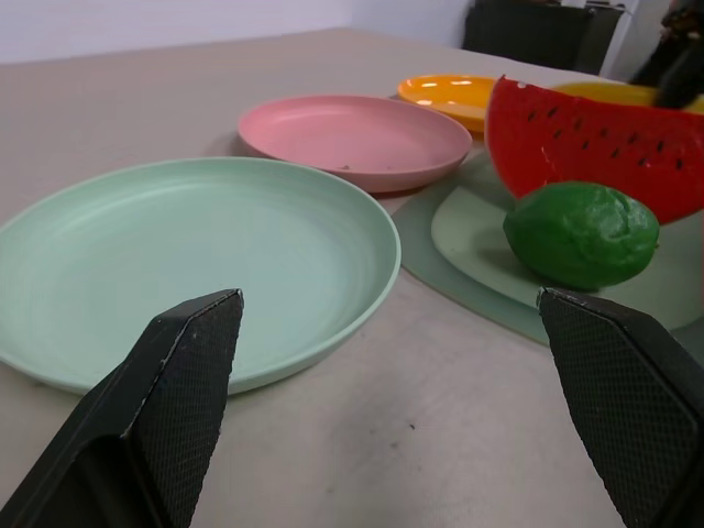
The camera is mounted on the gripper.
(1) quick check: pixel column 365, row 433 or pixel column 505, row 162 closer to cam?
(1) pixel column 505, row 162
(2) pixel column 365, row 433
Solution: (2) pixel column 365, row 433
(2) Which one is more in the foreground, pixel column 420, row 270 or pixel column 213, row 353?
(1) pixel column 213, row 353
(2) pixel column 420, row 270
Solution: (1) pixel column 213, row 353
(3) How far is pixel column 365, row 433 from pixel column 537, row 187?
(1) 6.1cm
(2) 36.1cm
(3) 11.0cm
(4) 19.9cm
Solution: (4) 19.9cm
(4) What's the z-distance of pixel column 406, row 145 from the camera?
(1) 72.1cm
(2) 137.9cm
(3) 37.7cm
Solution: (3) 37.7cm
(5) Which is the closer of the two, pixel column 194, row 470 or pixel column 537, row 187?
(1) pixel column 537, row 187
(2) pixel column 194, row 470
Solution: (2) pixel column 194, row 470
